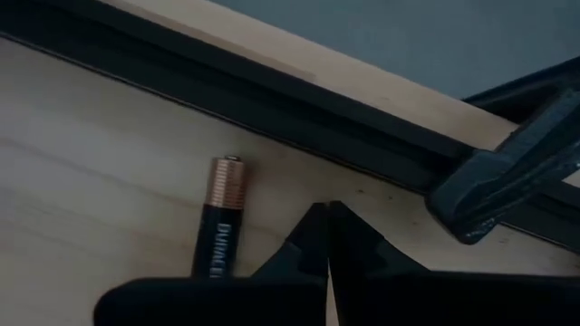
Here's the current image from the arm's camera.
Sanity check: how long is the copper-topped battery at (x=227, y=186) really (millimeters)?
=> 19 mm.
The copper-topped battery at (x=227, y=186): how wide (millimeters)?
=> 13 mm.
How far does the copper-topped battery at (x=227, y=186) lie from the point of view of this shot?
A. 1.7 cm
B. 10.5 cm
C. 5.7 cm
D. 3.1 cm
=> B
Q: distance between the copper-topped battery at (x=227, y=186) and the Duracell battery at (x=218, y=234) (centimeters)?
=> 1.7 cm.
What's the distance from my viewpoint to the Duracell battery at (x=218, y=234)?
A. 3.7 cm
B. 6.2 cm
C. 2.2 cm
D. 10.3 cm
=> D
